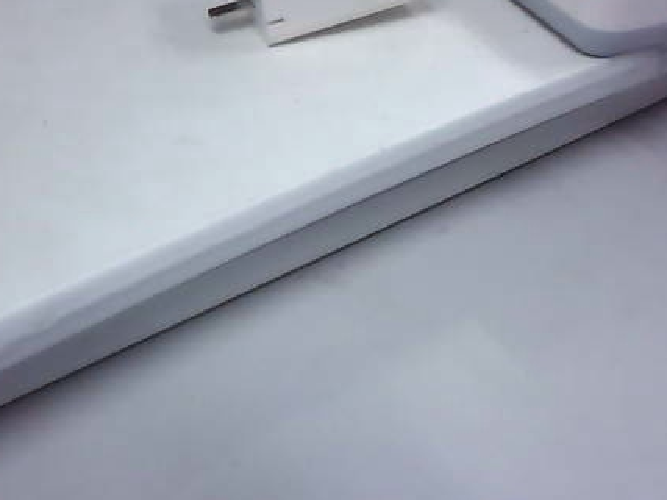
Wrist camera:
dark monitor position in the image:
Not in the image.
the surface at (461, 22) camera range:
256 mm.
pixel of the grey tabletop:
(481, 374)
